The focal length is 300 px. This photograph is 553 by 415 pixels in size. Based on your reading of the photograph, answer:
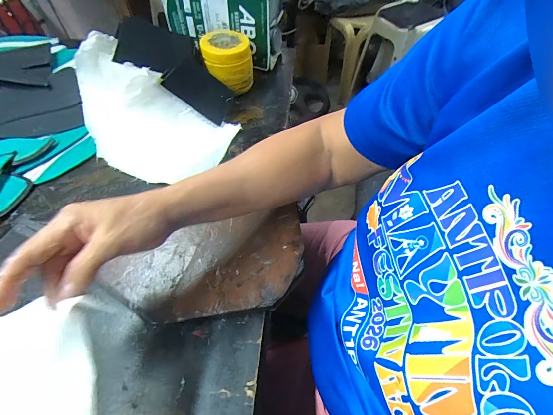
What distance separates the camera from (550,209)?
16.0 cm

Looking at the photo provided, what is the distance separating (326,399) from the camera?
14.15 inches

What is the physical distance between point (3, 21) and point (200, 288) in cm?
232.1

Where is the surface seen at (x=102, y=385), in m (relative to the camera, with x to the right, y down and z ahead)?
(-0.178, 0.182, 0.310)

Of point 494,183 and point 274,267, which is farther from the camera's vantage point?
point 274,267

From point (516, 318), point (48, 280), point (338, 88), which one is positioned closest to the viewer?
point (516, 318)

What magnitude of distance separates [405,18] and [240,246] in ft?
4.10

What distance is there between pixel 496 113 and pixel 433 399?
177mm

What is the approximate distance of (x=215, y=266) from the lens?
0.37 m

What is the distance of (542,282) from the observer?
0.522ft

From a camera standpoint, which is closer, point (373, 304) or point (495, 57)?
point (495, 57)

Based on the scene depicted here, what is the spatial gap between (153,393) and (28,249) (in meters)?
0.18

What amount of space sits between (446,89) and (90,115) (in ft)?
1.72

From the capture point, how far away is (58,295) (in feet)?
0.80

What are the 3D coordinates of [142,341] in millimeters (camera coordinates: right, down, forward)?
(-149, 149, 337)

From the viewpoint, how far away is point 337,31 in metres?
1.56

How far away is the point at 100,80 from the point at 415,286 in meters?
0.54

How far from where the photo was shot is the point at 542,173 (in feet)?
0.54

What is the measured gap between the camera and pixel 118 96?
1.635ft

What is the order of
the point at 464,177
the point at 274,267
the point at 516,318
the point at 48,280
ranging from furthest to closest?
the point at 274,267 → the point at 48,280 → the point at 464,177 → the point at 516,318

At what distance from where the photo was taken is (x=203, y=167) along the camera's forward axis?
0.59 meters

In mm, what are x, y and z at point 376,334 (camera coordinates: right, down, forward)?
(84, 106, 253)

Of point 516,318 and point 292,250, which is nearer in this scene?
point 516,318
